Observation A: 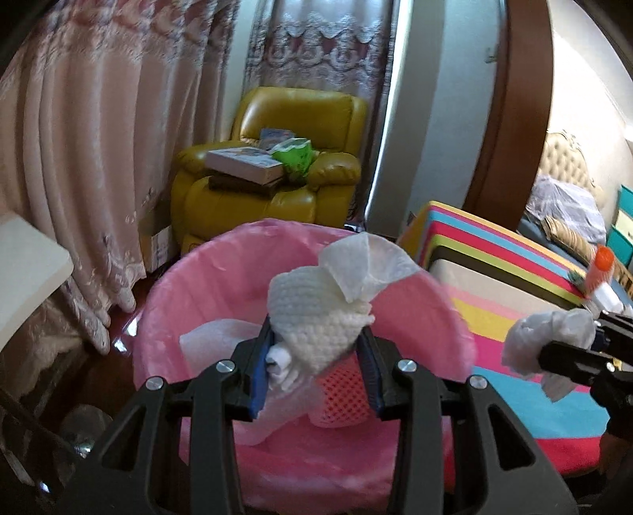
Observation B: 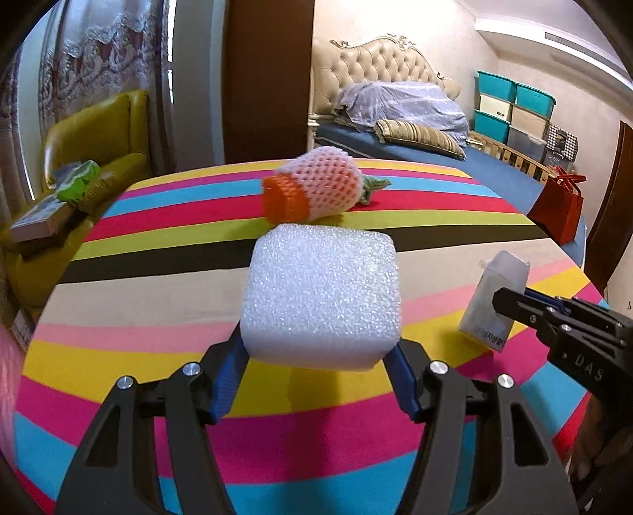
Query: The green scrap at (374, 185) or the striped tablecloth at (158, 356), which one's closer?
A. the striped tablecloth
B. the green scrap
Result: A. the striped tablecloth
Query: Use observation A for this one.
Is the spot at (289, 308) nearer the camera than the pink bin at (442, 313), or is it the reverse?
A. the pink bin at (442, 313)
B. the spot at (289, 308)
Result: B. the spot at (289, 308)
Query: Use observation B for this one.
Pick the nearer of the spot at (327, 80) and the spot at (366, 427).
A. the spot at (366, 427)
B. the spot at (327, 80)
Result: A. the spot at (366, 427)
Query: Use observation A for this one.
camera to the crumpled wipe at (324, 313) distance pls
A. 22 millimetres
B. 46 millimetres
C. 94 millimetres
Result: C. 94 millimetres
